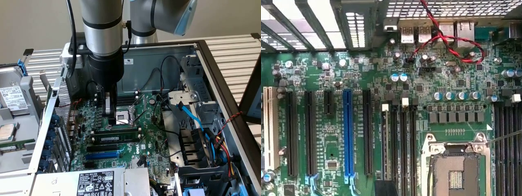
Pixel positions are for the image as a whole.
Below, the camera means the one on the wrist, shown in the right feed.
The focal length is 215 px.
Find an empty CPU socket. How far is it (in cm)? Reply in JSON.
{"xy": [456, 175], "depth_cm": 23.5}
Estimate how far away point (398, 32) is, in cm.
22.8
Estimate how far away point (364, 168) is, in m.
0.228
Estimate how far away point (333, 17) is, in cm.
15.0
